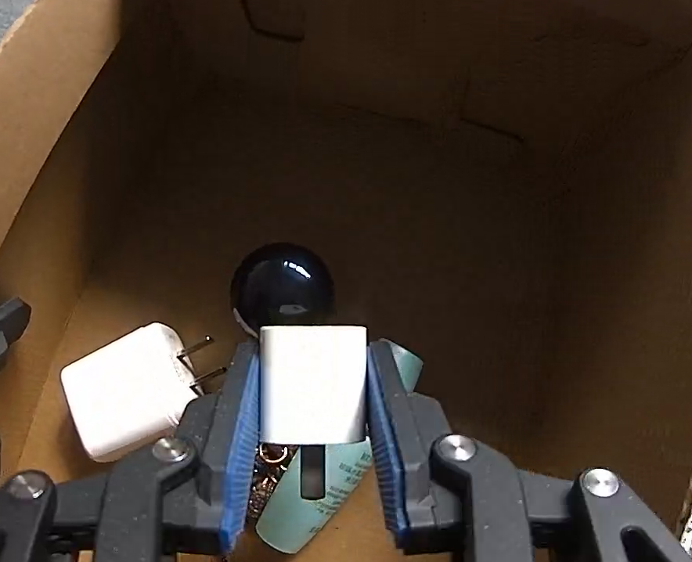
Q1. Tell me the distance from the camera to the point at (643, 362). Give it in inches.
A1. about 5 inches

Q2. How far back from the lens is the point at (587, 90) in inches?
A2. about 6 inches

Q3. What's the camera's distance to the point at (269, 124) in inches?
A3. about 9 inches

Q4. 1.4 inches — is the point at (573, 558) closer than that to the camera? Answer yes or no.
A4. no

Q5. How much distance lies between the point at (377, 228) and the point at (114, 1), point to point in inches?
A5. about 6 inches

